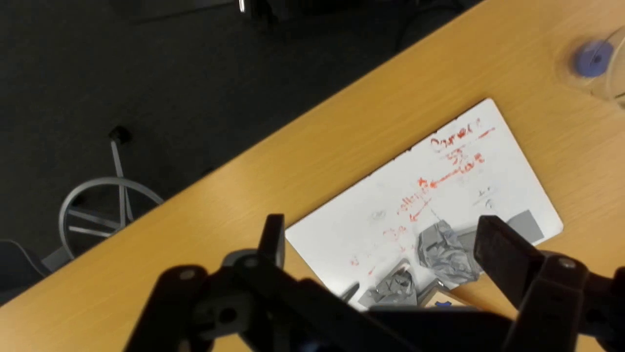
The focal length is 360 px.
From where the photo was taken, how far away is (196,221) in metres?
0.495

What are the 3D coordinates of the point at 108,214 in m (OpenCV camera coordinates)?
(-0.943, 0.169, 1.655)

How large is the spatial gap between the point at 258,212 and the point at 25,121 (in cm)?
159.6

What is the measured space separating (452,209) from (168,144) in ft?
4.398

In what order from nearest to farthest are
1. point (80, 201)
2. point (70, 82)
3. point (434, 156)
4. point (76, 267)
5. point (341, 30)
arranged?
1. point (434, 156)
2. point (76, 267)
3. point (341, 30)
4. point (70, 82)
5. point (80, 201)

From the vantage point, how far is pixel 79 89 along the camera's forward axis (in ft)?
4.826

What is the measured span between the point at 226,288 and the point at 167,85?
1498 millimetres

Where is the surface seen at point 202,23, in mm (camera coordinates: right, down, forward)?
(-417, -586, 1359)

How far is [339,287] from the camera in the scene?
0.513 meters

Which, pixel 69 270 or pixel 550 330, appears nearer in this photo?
pixel 550 330

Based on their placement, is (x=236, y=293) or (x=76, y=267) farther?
(x=76, y=267)

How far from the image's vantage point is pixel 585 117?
404 mm

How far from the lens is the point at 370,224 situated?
18.62 inches

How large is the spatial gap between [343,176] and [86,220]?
5.142 ft

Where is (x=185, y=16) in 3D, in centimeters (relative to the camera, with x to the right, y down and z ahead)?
(-48.3, -61.1, 135.6)

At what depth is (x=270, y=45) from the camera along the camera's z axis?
1365 millimetres

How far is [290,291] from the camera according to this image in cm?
9.4

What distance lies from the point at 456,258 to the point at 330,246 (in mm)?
164

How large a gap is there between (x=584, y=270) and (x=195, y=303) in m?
0.118

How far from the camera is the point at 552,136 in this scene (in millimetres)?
414

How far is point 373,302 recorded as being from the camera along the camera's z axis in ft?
1.695

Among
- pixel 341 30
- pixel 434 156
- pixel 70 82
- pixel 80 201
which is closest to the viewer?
pixel 434 156

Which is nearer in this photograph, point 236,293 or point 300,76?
point 236,293
